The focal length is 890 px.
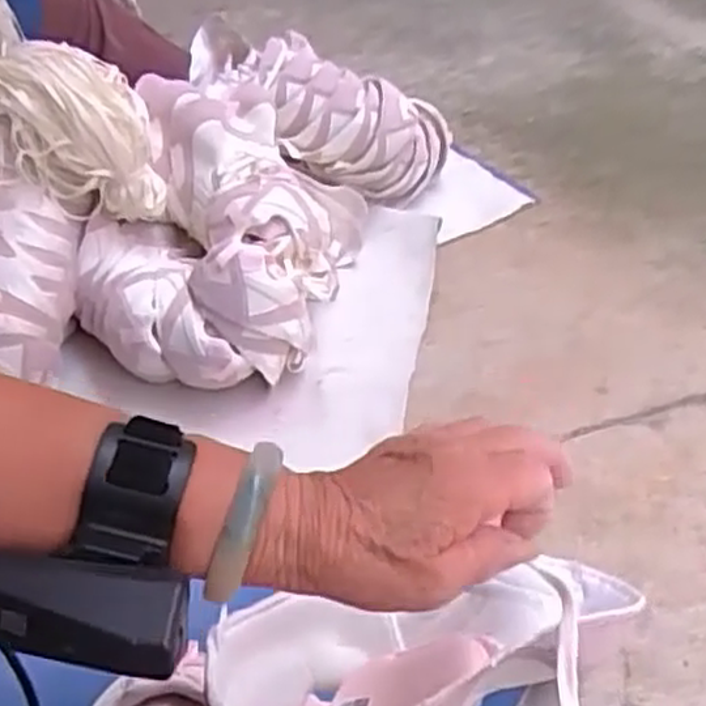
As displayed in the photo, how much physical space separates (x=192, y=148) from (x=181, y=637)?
3.116ft

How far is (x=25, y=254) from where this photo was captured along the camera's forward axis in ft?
3.438

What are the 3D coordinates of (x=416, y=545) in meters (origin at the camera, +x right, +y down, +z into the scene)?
(0.024, 0.073, 0.338)

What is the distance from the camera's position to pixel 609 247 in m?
1.427

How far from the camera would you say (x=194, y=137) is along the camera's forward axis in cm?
115.6

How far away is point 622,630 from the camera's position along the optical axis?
33.73 inches

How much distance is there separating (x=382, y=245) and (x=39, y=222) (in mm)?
494

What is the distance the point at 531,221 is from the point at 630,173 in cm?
25.6

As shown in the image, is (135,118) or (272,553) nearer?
(272,553)

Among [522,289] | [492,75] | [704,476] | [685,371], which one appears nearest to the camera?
[704,476]

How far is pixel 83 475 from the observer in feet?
1.080

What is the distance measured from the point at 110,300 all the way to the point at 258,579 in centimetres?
85.2

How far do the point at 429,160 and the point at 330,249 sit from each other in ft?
1.240

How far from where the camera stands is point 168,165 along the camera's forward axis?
1209mm

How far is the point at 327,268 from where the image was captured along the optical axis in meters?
1.172

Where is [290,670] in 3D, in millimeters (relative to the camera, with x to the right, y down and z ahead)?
(-34, 175, 492)

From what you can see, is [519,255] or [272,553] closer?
[272,553]

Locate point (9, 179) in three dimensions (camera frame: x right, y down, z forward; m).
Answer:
(-0.423, -0.214, 1.074)

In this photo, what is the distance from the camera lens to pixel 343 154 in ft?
4.456

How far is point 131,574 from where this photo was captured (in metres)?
0.315

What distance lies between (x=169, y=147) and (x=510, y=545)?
949 millimetres

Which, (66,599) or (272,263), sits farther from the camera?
(272,263)

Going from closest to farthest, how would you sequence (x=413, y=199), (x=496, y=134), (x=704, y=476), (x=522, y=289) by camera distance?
(x=704, y=476) → (x=522, y=289) → (x=413, y=199) → (x=496, y=134)
